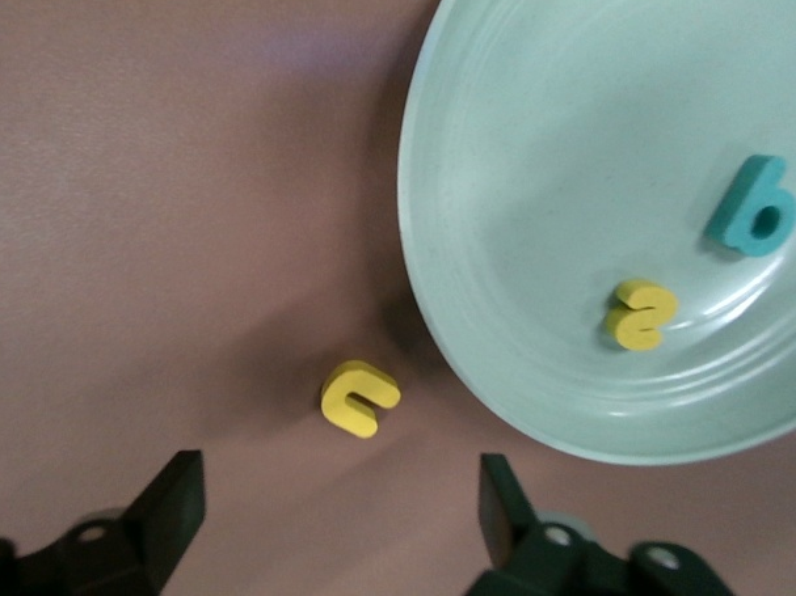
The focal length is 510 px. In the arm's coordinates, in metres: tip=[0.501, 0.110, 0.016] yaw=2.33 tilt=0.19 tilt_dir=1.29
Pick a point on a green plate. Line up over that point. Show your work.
Green plate: pixel (481, 295)
Where the gripper would land: (342, 426)
Gap right in the picture ≈ 0.047 m
Gap up in the picture ≈ 0.051 m
Picture right, in the arm's axes = (cos(yaw), sin(yaw)) = (cos(2.33), sin(2.33)) = (-0.688, 0.725)
Picture up, in the arm's axes = (-sin(yaw), cos(yaw)) = (-0.725, -0.688)
Move = gap right × picture right + gap up × picture up = 0.047 × (-0.688, 0.725) + 0.051 × (-0.725, -0.688) = (-0.069, -0.001) m
New position = tip + move = (0.501, 0.110) + (-0.069, -0.001) = (0.432, 0.109) m
Length of the move = √((-0.069)² + (-0.001)²) = 0.069 m
Lined up already (within 0.02 m)? 0.069 ≥ 0.02, so no
